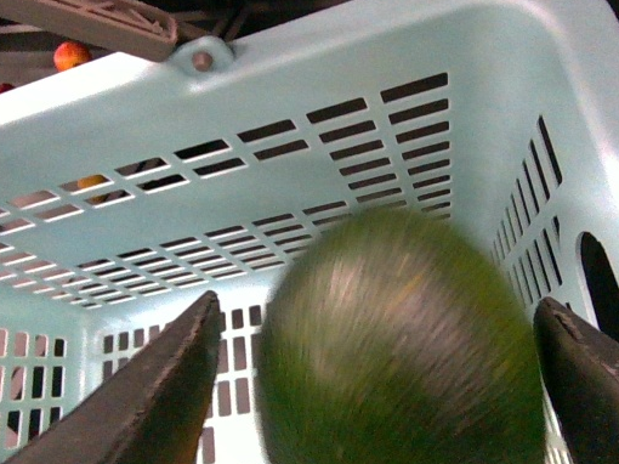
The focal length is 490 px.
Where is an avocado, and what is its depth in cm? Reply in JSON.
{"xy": [397, 365], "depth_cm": 8.4}
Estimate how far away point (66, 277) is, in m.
0.296
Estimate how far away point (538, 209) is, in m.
0.186
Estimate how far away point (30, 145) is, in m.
0.186
